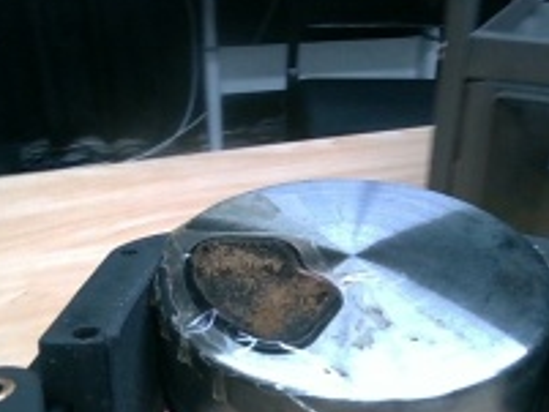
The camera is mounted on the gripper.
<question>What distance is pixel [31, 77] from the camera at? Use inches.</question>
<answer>about 82.2 inches</answer>
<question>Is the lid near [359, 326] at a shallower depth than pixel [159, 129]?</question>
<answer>yes</answer>
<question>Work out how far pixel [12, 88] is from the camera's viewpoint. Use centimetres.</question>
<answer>about 208.3 centimetres</answer>
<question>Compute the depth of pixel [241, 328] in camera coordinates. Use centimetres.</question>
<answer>about 7.0 centimetres</answer>
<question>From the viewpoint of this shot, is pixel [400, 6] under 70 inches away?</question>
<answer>yes</answer>
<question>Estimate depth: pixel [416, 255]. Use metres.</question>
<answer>about 0.082 metres</answer>
